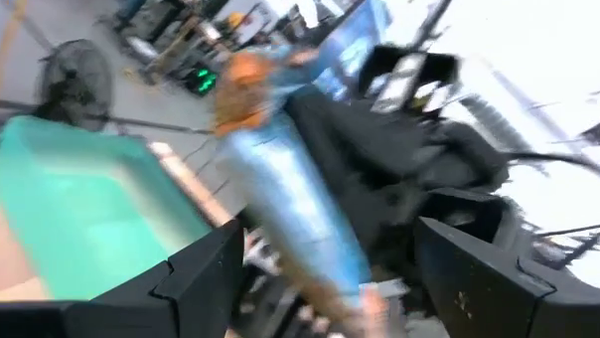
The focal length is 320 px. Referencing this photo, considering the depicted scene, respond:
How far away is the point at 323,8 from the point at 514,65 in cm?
275.7

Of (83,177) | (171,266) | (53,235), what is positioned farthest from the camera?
(83,177)

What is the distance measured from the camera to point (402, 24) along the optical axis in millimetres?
3820

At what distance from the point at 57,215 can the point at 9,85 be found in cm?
217.3

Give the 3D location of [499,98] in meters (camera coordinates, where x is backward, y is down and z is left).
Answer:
(-3.827, -0.834, -2.371)

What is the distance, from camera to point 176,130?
10.692ft

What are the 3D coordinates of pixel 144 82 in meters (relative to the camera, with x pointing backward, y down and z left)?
(-3.495, -0.950, 1.702)

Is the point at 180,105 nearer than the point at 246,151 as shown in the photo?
No

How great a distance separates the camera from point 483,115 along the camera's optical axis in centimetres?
396.0

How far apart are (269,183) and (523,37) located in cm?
419.0

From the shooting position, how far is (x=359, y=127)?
0.136m

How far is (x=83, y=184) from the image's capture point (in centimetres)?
41.2

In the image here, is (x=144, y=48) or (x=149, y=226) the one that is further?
(x=144, y=48)

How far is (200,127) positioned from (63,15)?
5.591 feet

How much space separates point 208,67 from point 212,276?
16.135ft

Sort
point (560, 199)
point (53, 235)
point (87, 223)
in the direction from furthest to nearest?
point (560, 199), point (87, 223), point (53, 235)

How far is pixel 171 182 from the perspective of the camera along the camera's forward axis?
487mm

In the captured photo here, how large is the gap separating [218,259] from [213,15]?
471.9 centimetres

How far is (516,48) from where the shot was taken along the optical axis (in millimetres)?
3428

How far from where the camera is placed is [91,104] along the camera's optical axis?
5.110ft

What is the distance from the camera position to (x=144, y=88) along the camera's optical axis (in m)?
3.351

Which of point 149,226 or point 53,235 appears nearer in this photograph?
point 53,235

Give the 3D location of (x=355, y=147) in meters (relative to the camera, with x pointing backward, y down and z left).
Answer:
(-0.131, -0.009, -0.022)
